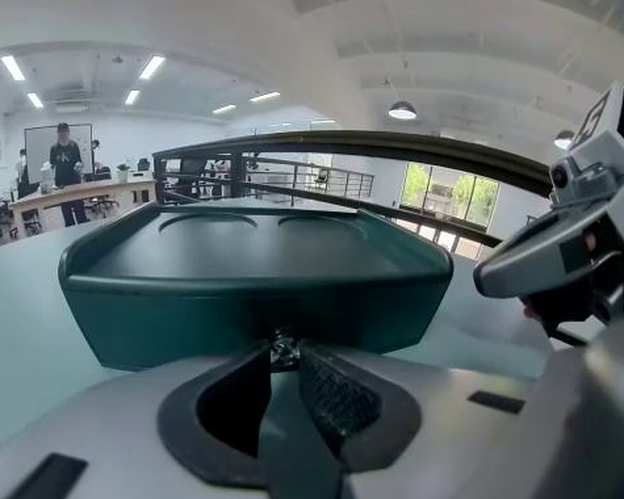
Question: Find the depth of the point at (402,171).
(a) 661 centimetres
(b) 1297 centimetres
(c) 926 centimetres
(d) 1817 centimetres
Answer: (a)

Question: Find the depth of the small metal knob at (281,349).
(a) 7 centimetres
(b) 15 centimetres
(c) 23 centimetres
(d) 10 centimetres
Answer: (d)

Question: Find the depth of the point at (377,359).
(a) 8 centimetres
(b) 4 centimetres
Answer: (a)

